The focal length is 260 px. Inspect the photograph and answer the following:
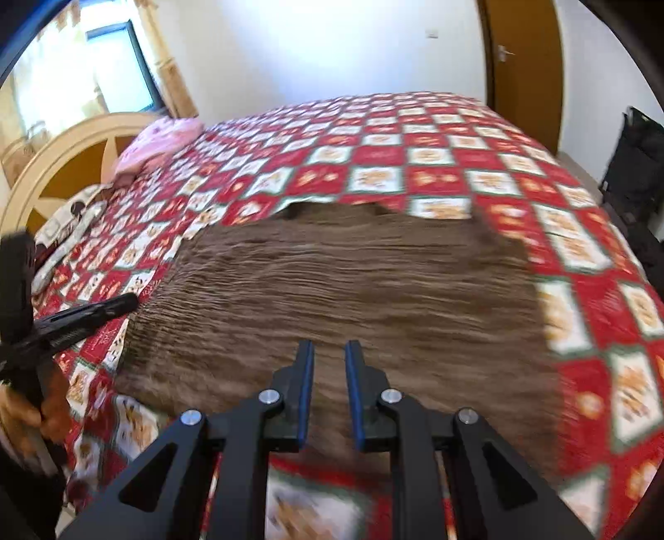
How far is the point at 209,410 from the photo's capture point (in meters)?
0.18

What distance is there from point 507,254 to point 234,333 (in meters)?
0.28

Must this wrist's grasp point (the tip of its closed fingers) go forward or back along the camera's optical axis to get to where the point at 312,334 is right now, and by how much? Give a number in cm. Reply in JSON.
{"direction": "forward", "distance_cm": 7.7}

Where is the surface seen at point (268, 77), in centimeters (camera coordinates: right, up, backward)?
(-47.2, 172.8, -157.8)

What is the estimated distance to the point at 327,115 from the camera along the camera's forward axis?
0.73 meters

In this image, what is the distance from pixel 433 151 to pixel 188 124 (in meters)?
1.44

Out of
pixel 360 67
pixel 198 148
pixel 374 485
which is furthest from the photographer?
pixel 360 67

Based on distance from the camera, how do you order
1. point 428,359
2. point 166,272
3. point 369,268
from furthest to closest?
1. point 166,272
2. point 369,268
3. point 428,359

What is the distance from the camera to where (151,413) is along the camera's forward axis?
0.18 metres

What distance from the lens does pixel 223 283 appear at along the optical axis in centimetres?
27.0

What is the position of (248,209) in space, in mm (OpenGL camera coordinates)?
(-119, 116, -376)

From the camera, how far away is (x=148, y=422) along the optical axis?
0.591ft

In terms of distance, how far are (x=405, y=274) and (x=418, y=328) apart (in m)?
0.06

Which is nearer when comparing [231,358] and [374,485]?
[374,485]

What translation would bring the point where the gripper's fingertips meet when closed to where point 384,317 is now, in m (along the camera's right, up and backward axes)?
(0.047, 0.010, -0.071)

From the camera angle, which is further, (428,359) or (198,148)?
(198,148)

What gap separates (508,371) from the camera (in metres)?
0.14

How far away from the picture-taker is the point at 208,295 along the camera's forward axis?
261mm

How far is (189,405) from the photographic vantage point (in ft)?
0.61

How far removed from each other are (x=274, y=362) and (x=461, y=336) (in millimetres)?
147

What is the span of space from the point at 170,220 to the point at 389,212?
0.43m

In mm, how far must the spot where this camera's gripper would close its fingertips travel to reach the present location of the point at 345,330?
74

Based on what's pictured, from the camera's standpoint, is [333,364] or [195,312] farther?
[195,312]

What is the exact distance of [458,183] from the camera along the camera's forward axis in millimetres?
309

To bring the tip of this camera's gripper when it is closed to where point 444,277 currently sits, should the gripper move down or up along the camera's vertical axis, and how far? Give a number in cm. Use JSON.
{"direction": "up", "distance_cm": 4.2}

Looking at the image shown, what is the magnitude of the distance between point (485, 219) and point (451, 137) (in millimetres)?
309

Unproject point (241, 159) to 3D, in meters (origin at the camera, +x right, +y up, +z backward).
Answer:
(-0.219, 0.325, -0.587)
